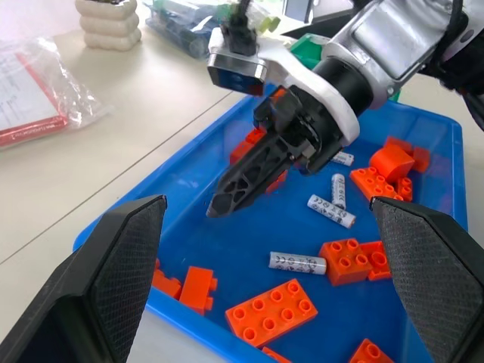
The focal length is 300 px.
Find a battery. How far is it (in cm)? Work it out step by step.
Position in the image: (281, 261)
Edges: (270, 259), (326, 266)
Size in the image = √((326 - 270)² + (266 - 259)²) = 56 px
Real size ≈ 4.4 cm
Depth = focal length · real size / size in the image = 300 · 4.4 / 56 = 23.6 cm
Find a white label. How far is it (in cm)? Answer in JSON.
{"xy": [26, 105], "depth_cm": 33.6}
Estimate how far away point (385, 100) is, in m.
0.190
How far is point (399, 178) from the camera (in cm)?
32.1
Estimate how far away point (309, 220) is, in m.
0.277
